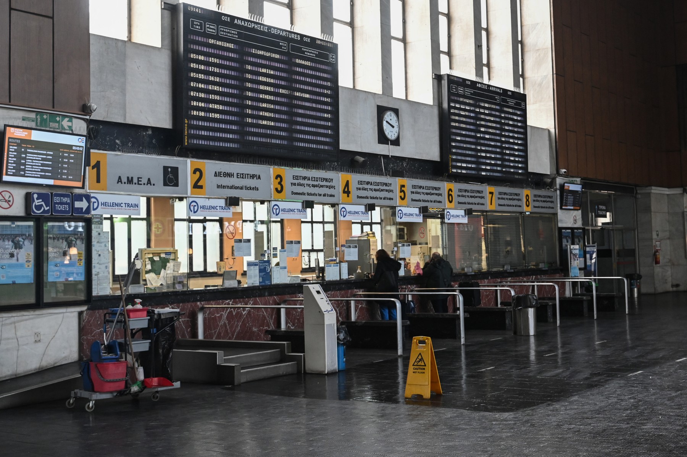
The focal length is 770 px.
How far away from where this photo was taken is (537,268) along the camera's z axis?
66.9ft

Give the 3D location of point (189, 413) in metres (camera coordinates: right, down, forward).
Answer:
(-1.49, 1.79, 7.44)

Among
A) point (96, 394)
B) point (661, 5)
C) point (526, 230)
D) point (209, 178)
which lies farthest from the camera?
point (661, 5)

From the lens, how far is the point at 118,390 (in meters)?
7.86

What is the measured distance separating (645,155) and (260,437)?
21796mm

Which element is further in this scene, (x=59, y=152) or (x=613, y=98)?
(x=613, y=98)

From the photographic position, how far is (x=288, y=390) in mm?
8711

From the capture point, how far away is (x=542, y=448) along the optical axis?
559 cm

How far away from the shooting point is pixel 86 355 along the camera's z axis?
1009 centimetres

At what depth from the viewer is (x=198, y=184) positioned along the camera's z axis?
38.7ft

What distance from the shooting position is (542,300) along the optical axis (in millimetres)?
17344

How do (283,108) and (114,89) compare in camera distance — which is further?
(283,108)

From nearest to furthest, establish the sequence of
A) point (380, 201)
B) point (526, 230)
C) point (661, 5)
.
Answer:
point (380, 201) < point (526, 230) < point (661, 5)

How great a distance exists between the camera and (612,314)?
18.0m

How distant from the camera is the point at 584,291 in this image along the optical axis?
69.3 ft

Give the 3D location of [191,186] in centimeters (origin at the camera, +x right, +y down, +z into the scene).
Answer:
(-231, -64, 1169)

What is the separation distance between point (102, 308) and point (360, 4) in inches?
347

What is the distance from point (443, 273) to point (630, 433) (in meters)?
9.28

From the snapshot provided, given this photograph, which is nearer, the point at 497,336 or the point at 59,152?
the point at 59,152

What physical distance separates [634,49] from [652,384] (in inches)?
763

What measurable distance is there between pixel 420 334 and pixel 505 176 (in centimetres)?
645

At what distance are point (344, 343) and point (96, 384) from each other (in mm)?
3477

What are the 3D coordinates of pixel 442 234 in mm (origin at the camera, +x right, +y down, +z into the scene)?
(2217, 136, 17141)
